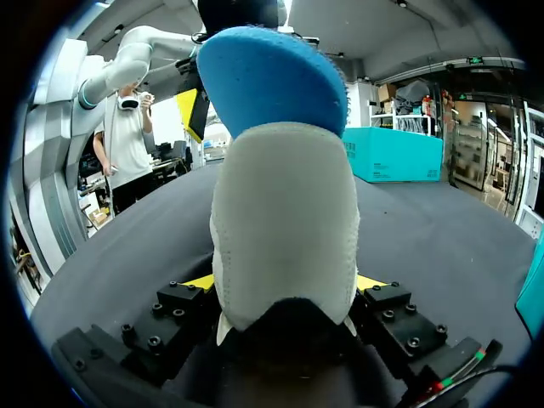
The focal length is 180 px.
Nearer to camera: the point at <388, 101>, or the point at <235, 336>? The point at <235, 336>.
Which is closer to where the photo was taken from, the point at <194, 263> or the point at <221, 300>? The point at <221, 300>.
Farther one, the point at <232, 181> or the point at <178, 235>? The point at <178, 235>.
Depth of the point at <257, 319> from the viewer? 6.2 cm.
